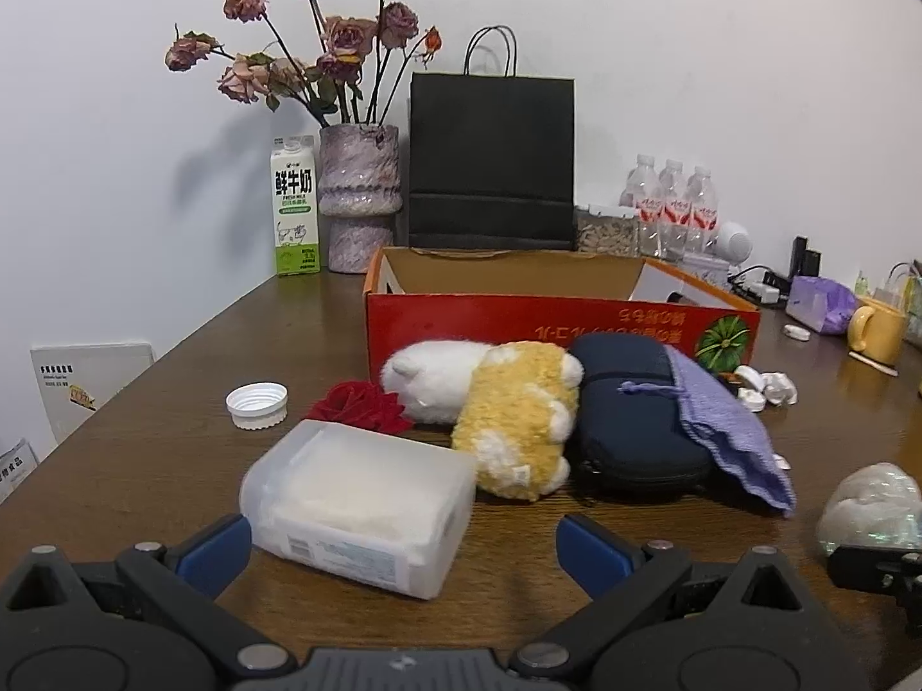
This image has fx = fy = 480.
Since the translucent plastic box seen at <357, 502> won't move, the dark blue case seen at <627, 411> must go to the left in the image to meet it.
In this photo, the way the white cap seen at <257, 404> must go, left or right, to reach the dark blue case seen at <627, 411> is right.
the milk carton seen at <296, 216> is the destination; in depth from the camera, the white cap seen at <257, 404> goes farther
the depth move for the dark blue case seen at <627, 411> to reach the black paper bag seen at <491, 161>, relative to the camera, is farther
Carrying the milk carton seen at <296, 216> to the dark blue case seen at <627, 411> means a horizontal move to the right in the frame.
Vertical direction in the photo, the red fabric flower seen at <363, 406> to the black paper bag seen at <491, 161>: up.
